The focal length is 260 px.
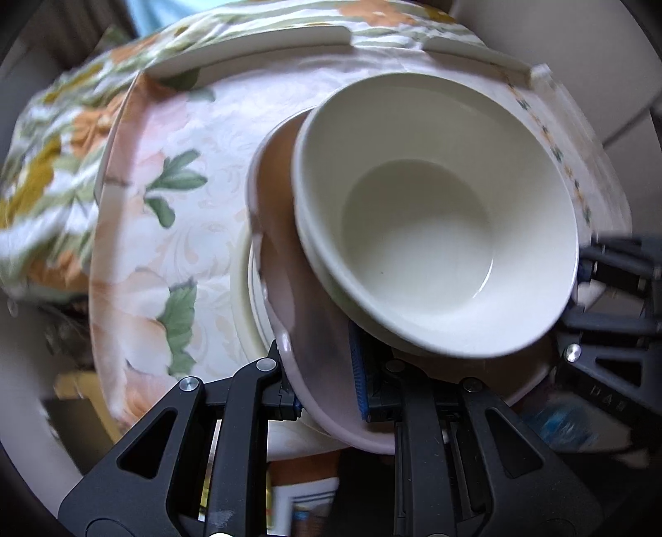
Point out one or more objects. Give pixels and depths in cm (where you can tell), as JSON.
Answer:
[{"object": "blurred clutter", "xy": [571, 426]}, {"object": "pink plate", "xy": [290, 331]}, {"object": "bowls", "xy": [435, 215], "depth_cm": 12.7}]

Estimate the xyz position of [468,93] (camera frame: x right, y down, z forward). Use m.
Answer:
(0.066, -0.077, 0.092)

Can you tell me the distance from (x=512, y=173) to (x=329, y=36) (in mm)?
282

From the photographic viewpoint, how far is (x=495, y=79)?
0.904ft

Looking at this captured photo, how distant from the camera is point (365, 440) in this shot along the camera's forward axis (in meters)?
0.066

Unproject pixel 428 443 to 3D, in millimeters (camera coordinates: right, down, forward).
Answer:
(24, 47, 46)

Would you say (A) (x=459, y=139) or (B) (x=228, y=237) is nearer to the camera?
(A) (x=459, y=139)

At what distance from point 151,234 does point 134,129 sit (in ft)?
0.438

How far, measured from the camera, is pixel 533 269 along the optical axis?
0.092m

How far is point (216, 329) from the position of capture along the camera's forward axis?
15.6 cm

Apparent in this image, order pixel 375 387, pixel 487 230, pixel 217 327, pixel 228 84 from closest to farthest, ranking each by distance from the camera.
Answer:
pixel 375 387, pixel 487 230, pixel 217 327, pixel 228 84

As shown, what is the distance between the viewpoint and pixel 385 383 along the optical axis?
0.074 m

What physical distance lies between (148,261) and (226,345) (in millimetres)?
93

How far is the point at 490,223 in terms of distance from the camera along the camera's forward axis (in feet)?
0.407

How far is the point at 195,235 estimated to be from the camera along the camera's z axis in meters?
0.173

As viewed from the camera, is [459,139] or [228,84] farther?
[228,84]

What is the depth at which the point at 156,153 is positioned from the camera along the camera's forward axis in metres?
0.191

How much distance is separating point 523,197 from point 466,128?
4.7 centimetres
